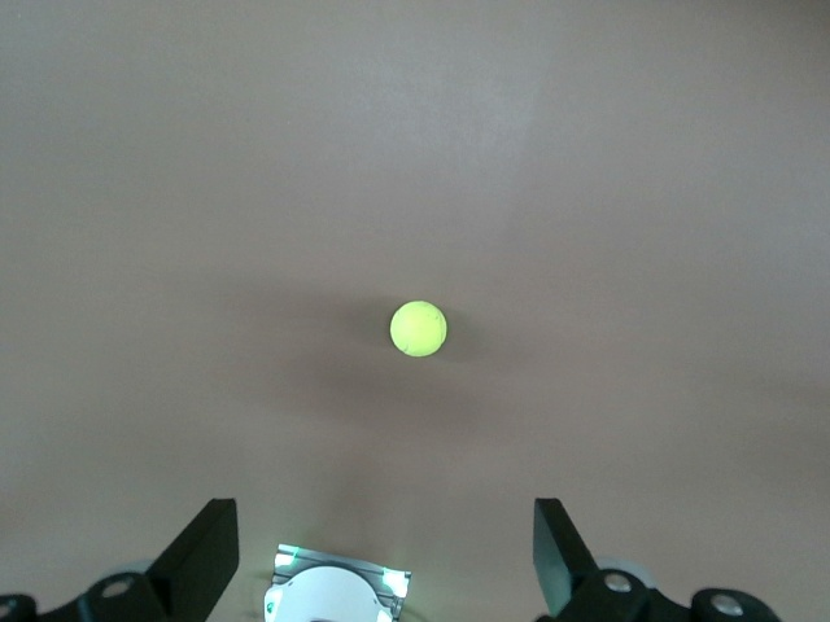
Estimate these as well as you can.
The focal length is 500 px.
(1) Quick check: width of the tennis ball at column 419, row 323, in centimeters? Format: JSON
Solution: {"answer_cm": 6.4}
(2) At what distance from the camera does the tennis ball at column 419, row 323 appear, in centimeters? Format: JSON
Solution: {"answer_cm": 57.8}
